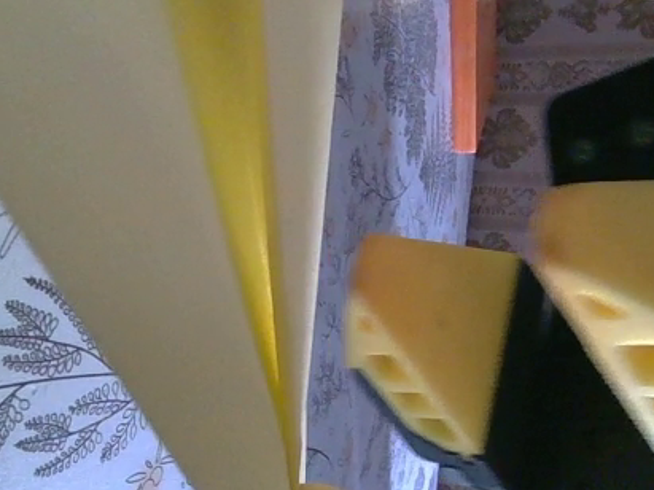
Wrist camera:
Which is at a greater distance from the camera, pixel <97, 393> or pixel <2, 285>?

pixel <97, 393>

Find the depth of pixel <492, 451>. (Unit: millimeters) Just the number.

159

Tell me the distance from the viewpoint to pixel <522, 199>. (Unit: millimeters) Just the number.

709

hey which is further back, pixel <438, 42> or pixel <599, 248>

pixel <438, 42>

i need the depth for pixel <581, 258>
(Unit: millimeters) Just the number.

99

